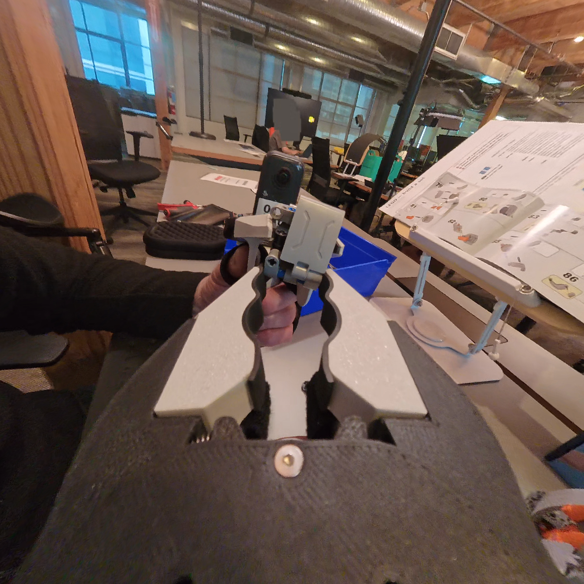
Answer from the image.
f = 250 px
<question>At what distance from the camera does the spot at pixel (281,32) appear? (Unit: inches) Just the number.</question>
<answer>180.0</answer>
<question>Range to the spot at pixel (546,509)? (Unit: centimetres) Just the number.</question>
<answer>19.8</answer>
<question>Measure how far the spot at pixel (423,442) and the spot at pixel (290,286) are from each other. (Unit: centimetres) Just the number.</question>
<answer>17.9</answer>
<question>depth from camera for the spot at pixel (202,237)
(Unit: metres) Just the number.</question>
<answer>0.569</answer>
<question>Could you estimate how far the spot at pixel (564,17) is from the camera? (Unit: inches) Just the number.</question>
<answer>155.3</answer>
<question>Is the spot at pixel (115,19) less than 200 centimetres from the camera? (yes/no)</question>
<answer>no</answer>
